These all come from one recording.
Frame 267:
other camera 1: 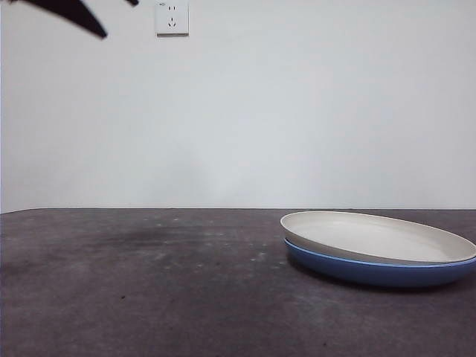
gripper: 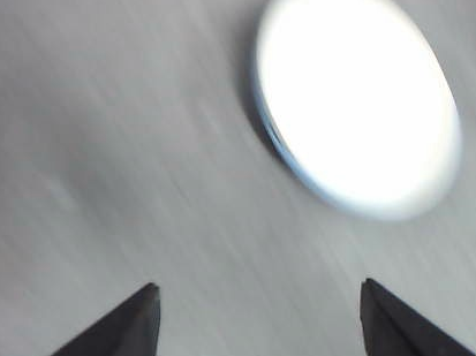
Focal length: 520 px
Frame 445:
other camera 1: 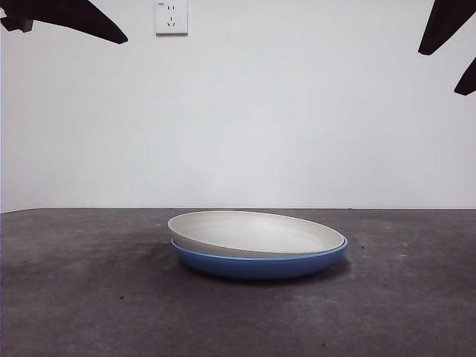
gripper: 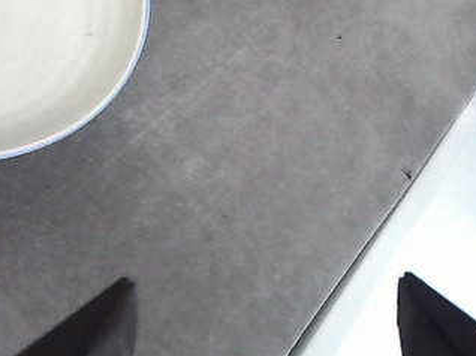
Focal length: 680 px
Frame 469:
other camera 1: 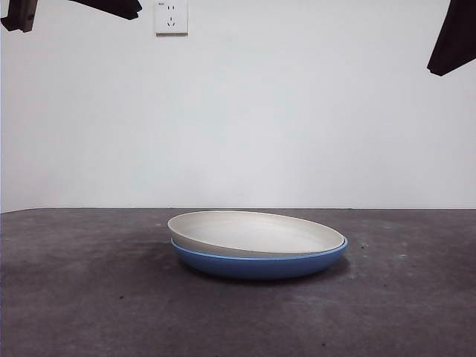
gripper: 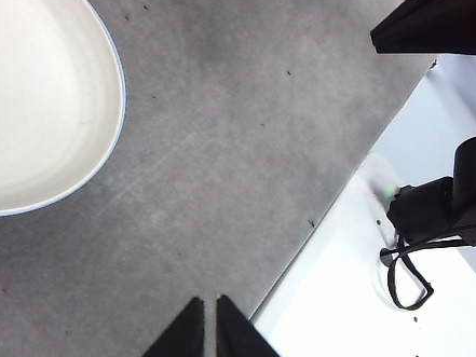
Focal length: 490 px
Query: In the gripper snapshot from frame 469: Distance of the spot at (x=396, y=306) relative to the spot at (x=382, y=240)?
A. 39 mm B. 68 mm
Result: B. 68 mm
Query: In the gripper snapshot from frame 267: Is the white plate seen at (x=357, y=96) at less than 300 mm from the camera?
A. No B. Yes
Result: A. No
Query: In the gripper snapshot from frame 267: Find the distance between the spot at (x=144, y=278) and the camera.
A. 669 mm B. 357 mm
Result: B. 357 mm
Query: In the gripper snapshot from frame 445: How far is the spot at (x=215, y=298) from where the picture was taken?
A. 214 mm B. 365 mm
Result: B. 365 mm
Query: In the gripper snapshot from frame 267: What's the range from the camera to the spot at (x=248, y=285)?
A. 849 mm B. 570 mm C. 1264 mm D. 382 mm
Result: D. 382 mm
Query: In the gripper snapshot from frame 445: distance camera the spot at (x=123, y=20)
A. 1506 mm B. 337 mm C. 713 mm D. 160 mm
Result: B. 337 mm
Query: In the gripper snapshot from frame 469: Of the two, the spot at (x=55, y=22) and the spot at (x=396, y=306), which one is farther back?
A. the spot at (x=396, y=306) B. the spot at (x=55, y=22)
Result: A. the spot at (x=396, y=306)
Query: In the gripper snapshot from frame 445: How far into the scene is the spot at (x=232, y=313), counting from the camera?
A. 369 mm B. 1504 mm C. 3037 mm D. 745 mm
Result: A. 369 mm
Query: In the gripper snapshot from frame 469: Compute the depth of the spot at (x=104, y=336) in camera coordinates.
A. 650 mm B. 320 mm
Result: B. 320 mm
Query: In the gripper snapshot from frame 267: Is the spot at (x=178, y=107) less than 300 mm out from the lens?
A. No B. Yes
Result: A. No
